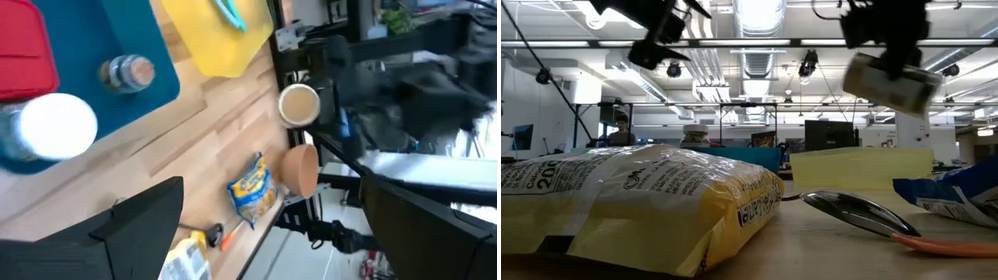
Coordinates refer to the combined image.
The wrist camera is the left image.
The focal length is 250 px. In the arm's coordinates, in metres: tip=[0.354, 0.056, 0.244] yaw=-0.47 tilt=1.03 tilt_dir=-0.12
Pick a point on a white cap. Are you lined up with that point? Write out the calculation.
White cap: at (57, 128)
Where the gripper would land, going straight down: (44, 155)
Gap right in the picture: about -0.027 m, ignoring height (the point only appears right of the landing spot because of the viewpoint)
Gap up in the picture: about 0.026 m
Picture right, in the arm's axes = (cos(yaw), sin(yaw)) = (cos(-0.47), sin(-0.47)) = (0.892, -0.453)
Picture up, in the arm's axes = (-sin(yaw), cos(yaw)) = (0.453, 0.892)
Move = gap right * picture right + gap up * picture up = -0.027 * (0.892, -0.453) + 0.026 * (0.453, 0.892) = (-0.012, 0.035) m
New position = tip + move = (0.354, 0.056) + (-0.012, 0.035) = (0.342, 0.091) m
Distance to move = sqrt((-0.012)^2 + 0.035^2) = 0.037 m
Lined up (within 0.02 m)? 0.037 >= 0.02, so no
